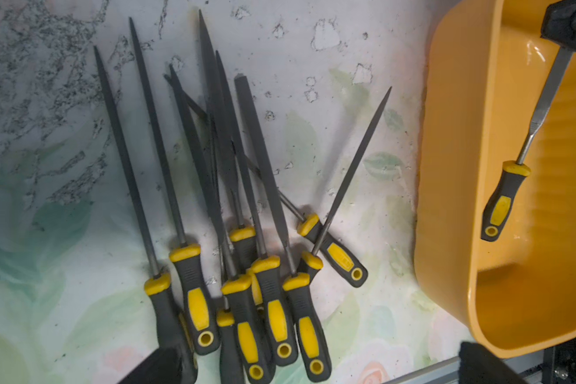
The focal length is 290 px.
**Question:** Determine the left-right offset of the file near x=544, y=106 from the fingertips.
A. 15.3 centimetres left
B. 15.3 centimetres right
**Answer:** B.

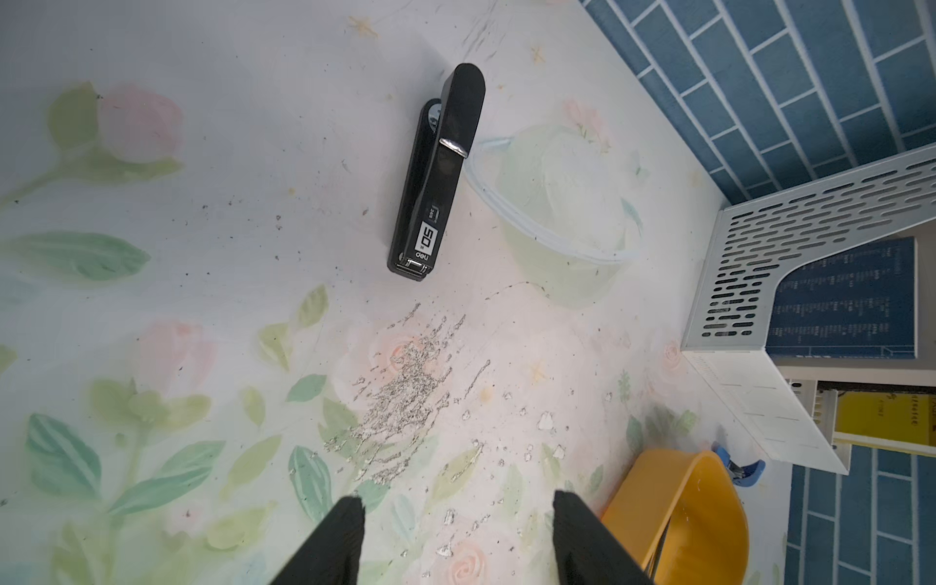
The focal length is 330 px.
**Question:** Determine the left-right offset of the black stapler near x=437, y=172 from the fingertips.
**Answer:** 1.6 centimetres left

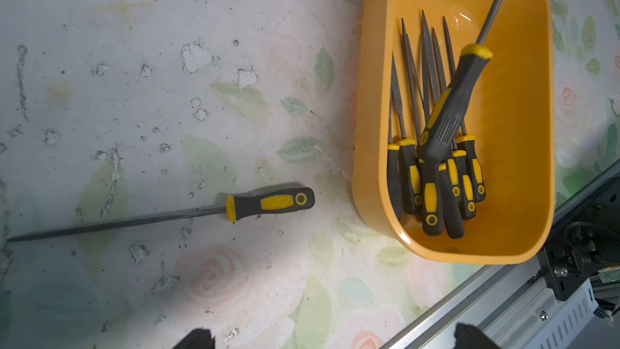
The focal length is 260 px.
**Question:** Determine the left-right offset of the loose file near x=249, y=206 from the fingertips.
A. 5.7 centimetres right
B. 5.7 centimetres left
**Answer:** B.

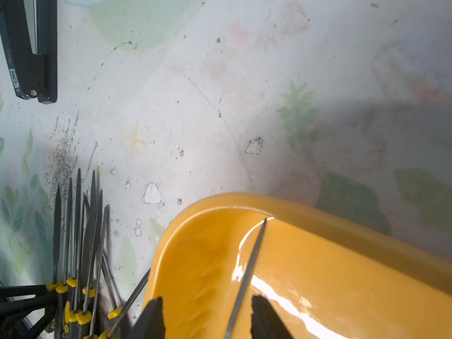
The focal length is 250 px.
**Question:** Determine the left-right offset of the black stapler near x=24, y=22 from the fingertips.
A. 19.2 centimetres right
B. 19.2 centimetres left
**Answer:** B.

